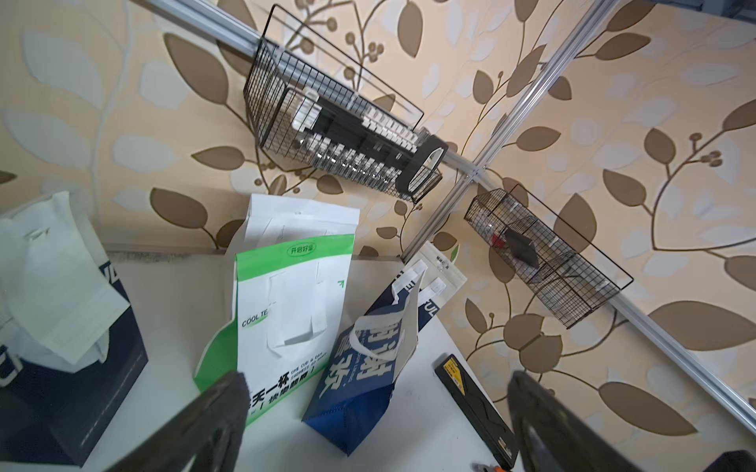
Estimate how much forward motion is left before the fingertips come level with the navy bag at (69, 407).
In the gripper's forward direction, the gap from the tips to the navy bag at (69, 407) measures 9.8cm.
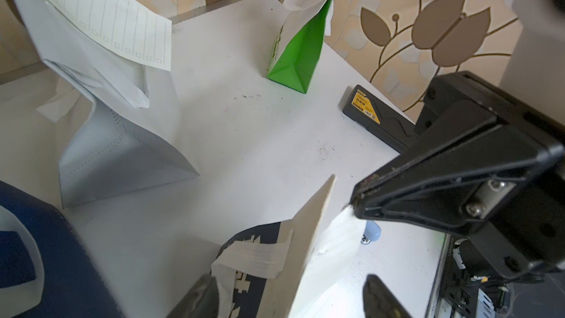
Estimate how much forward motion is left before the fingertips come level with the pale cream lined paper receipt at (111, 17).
In the gripper's forward direction, the gap from the tips to the pale cream lined paper receipt at (111, 17) measures 20.6cm.
